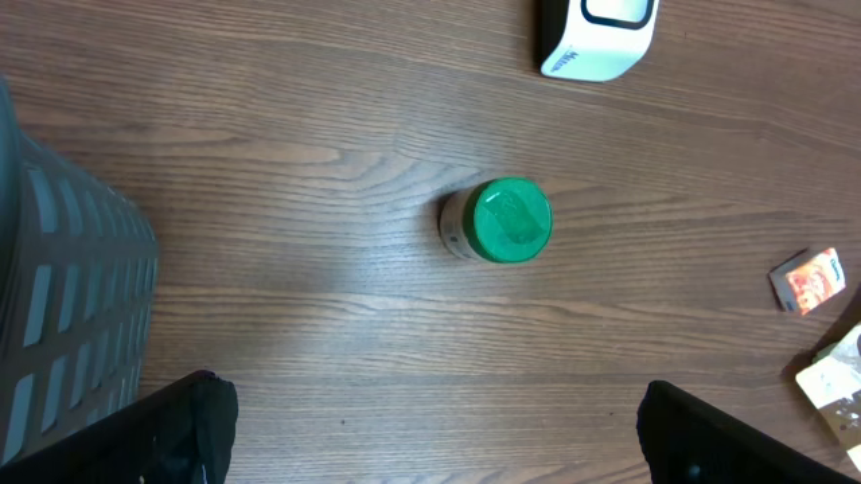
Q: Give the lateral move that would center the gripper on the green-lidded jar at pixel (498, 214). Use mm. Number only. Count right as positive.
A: 49
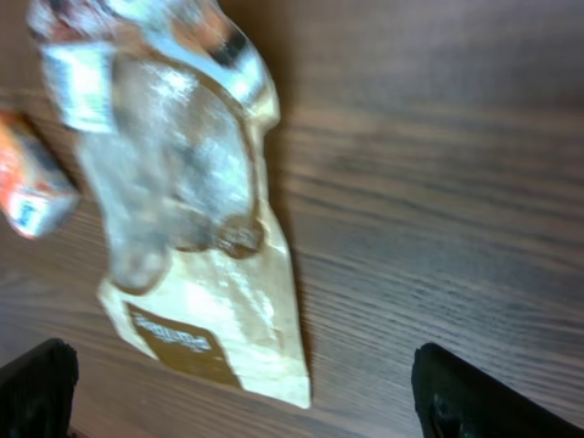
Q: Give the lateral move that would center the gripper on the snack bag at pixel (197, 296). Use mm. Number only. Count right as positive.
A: -28
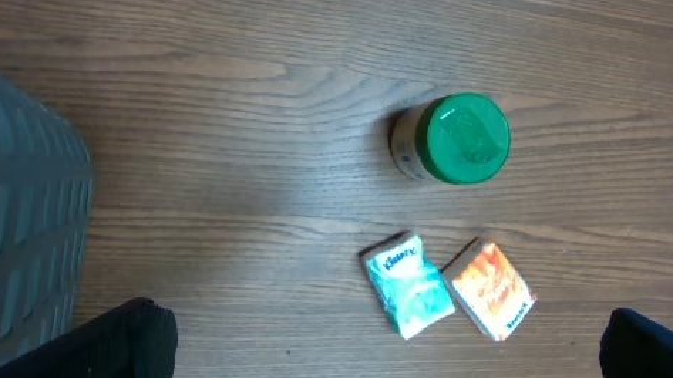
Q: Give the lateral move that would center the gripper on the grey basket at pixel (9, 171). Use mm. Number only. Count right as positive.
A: -139
